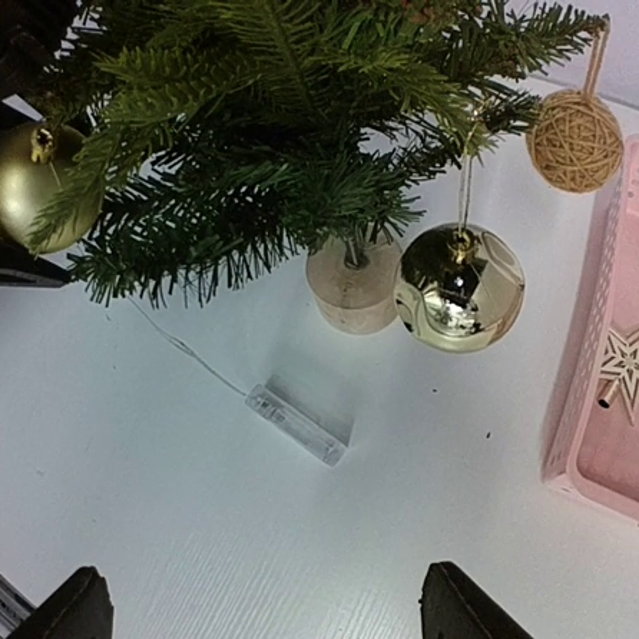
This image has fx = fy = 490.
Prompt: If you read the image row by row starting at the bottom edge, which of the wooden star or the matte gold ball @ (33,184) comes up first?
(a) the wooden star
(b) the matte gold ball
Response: a

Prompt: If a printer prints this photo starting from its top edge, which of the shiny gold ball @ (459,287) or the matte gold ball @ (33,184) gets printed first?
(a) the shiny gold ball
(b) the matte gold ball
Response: b

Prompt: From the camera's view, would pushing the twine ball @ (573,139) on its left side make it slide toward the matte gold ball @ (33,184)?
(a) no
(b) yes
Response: a

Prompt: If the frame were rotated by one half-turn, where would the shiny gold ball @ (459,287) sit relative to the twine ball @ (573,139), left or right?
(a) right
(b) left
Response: a

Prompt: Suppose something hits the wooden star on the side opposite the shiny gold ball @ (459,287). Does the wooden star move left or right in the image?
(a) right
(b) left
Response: b

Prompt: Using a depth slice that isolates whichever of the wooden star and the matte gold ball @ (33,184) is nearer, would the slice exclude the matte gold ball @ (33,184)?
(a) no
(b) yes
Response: a

